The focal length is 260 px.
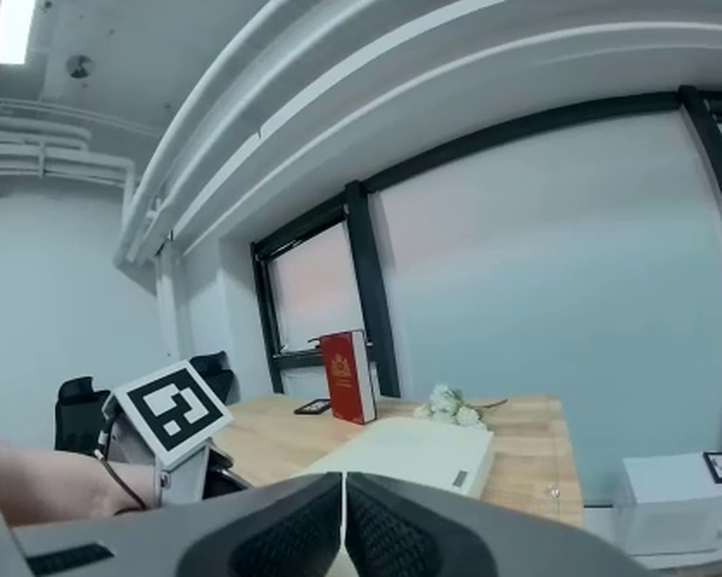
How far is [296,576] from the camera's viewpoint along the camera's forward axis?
5.2 cm

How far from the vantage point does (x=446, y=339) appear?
1176 millimetres

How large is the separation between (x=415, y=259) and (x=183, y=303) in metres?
1.898

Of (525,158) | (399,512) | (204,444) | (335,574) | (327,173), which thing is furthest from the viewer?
(327,173)

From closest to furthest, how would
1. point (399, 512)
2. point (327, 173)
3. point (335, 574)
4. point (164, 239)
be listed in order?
point (399, 512), point (335, 574), point (327, 173), point (164, 239)

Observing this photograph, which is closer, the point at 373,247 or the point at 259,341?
the point at 373,247

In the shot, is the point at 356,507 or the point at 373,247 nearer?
the point at 356,507

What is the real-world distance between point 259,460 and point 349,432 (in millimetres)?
242

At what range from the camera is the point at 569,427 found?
2.756 feet

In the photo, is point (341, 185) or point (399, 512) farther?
point (341, 185)

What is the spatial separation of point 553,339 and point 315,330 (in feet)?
4.190

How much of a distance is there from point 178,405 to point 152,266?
2684 mm

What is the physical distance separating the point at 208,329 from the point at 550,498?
81.46 inches

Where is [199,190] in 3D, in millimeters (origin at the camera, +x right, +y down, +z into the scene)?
(-917, -602, 1361)

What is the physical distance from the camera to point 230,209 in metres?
1.631

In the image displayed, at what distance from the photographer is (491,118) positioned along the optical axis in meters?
1.009

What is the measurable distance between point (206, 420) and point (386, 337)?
45.87 inches

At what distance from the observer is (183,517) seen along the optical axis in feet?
0.151

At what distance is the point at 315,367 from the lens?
158.5 centimetres

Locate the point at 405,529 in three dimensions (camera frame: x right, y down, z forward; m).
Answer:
(0.014, 0.069, 0.056)

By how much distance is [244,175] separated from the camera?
1.414 meters

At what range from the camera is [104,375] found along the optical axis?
147.9 cm

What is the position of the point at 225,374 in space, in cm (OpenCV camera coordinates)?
(-87.4, 52.7, 147.8)
